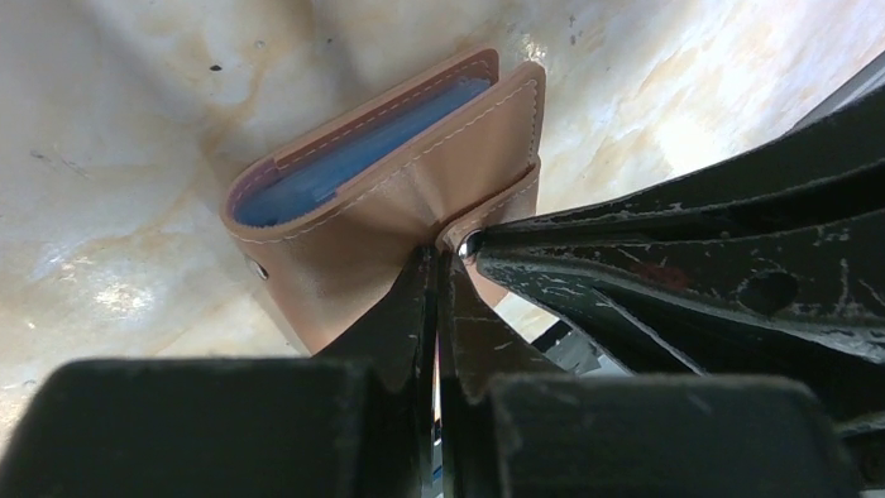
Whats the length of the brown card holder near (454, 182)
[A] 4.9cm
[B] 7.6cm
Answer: [B]
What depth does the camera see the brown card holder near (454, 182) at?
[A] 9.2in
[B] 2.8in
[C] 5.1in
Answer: [C]
